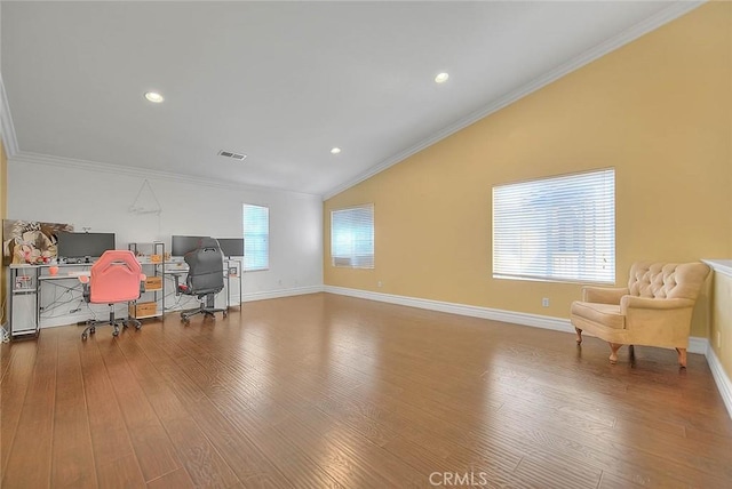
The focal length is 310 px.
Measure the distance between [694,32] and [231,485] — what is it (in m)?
5.80

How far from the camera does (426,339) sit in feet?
12.6

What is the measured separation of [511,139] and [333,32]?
3.05 metres

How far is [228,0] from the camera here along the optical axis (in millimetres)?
2531

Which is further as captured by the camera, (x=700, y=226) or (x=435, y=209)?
(x=435, y=209)

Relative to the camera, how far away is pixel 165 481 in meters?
1.48

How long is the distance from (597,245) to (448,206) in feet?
7.23

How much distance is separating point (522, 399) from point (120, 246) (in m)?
6.08

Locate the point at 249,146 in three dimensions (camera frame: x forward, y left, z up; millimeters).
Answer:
(5020, 1903, 1603)

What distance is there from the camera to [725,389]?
2.29m

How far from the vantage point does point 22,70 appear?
2.96 metres

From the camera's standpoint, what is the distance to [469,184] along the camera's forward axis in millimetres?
5109

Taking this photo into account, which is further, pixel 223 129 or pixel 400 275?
pixel 400 275

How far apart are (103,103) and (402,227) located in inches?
188

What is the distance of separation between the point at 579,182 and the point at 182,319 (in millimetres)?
6148

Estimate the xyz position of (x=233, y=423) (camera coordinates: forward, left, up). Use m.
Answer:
(1.99, 0.86, -1.16)

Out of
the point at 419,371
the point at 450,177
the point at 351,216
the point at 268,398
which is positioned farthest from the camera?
the point at 351,216

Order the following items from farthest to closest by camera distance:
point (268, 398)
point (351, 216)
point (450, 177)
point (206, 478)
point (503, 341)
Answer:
1. point (351, 216)
2. point (450, 177)
3. point (503, 341)
4. point (268, 398)
5. point (206, 478)

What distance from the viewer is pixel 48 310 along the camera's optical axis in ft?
14.7

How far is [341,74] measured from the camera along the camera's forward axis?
11.8ft

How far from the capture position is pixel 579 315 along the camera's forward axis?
3.46 m

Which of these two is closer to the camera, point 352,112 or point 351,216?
point 352,112

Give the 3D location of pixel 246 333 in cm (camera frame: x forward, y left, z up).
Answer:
(416, 163, -121)
